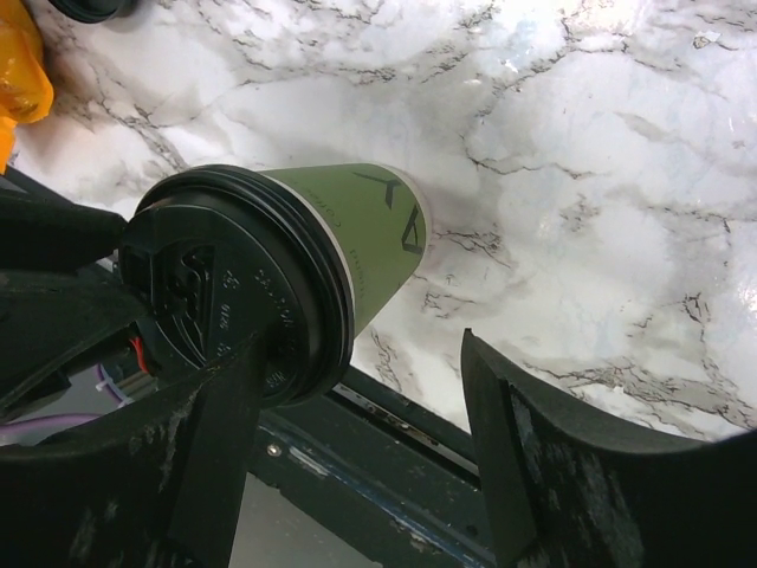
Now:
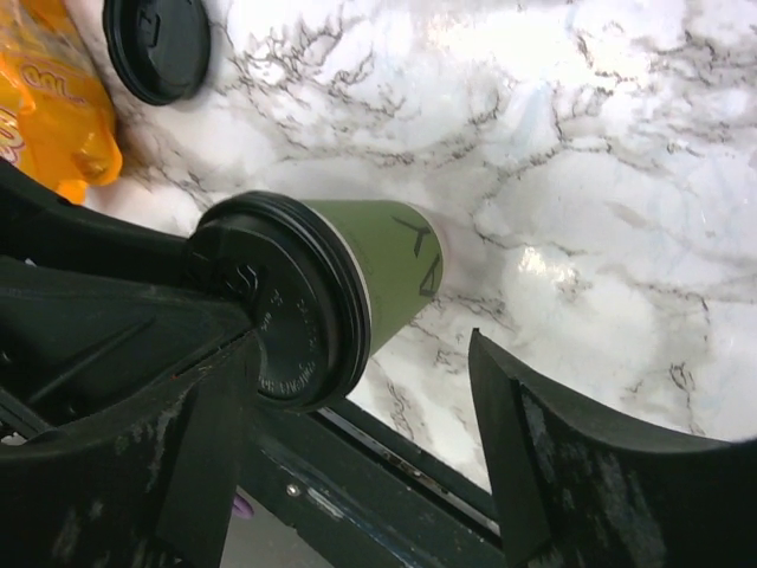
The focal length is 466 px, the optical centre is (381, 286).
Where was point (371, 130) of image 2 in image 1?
[345, 42]
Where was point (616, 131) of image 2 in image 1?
[634, 26]
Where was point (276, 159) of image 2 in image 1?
[234, 83]
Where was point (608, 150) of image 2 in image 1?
[623, 50]
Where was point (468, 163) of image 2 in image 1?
[459, 76]
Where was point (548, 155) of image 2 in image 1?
[552, 60]
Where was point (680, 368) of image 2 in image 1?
[695, 299]
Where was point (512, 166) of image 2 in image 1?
[510, 76]
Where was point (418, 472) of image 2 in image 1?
[405, 425]
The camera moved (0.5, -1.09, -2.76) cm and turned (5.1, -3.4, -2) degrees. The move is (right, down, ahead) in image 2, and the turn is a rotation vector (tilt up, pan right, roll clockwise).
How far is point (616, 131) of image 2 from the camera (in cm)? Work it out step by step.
Match in image 1: (634, 26)
Lens distortion: small
Corrected for the turn = (634, 26) rotated by (-5.1, 3.4, 2) degrees = (667, 79)
Disparity in y = 79 - 131 = -52 px
Pixels from centre = 79 - 286 = -207 px
Depth = (focal length * move down - pixels from centre * move ahead) / disparity = (466 * (-1.09) - (-207) * (-2.76)) / (-52) = (-507.94 - 571.32) / (-52) = -1079.26 / (-52) = 20.8 cm
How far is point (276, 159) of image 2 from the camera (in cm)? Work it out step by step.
Match in image 1: (234, 83)
Lens distortion: small
Corrected for the turn = (234, 83) rotated by (-5.1, 3.4, 2) degrees = (274, 129)
Disparity in y = 129 - 159 = -30 px
Pixels from centre = 129 - 286 = -157 px
Depth = (focal length * move down - pixels from centre * move ahead) / disparity = (466 * (-1.09) - (-157) * (-2.76)) / (-30) = (-507.94 - 433.32) / (-30) = -941.26 / (-30) = 31.4 cm
